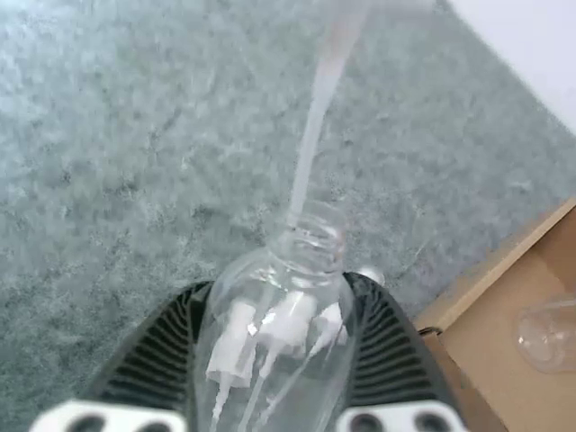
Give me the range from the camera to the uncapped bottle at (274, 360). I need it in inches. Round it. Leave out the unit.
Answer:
5
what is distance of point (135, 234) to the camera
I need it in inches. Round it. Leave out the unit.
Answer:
8
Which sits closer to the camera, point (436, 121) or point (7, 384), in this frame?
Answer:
point (7, 384)
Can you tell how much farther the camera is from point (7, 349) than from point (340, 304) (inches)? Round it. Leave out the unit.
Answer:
2
